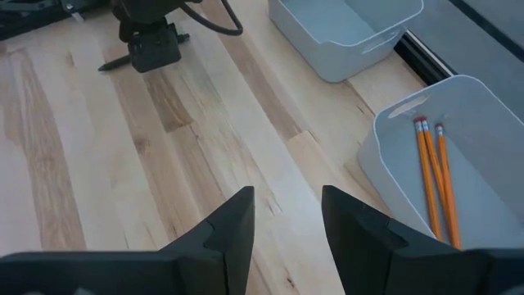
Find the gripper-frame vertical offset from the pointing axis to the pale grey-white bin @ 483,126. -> 2.5 cm down.
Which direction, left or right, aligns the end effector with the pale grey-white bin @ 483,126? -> Right.
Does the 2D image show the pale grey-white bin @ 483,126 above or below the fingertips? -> Above.
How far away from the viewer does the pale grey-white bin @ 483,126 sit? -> 29.6 cm.
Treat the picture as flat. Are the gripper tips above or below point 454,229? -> Above.
